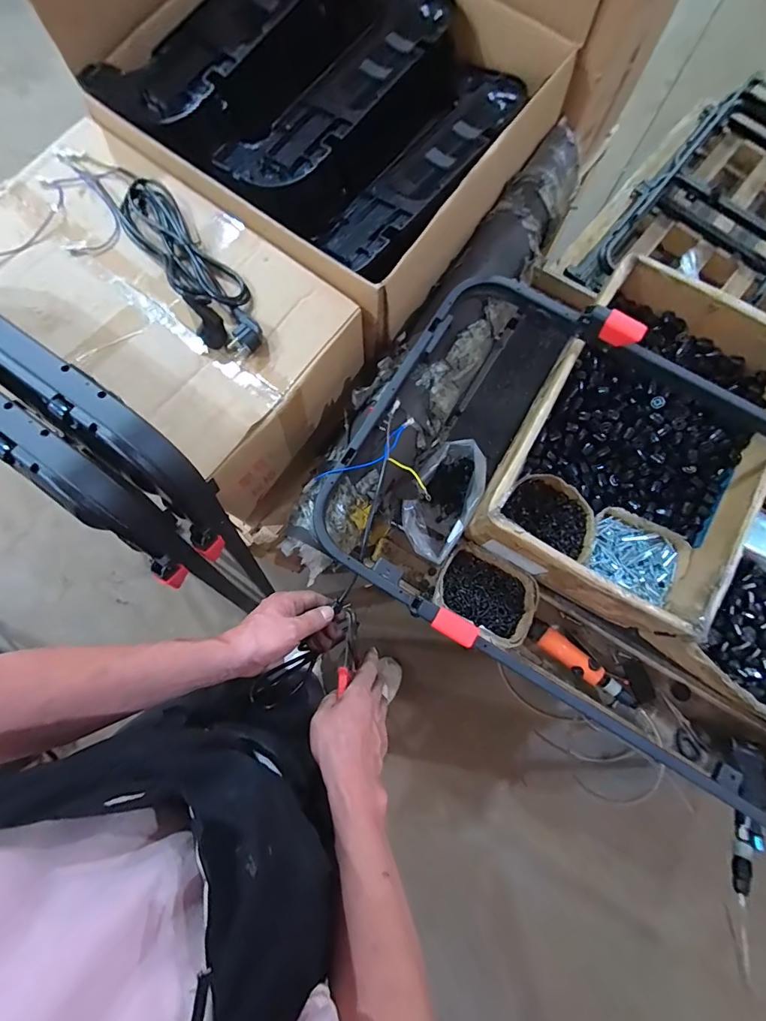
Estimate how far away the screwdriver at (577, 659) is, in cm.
76.6
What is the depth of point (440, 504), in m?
0.701
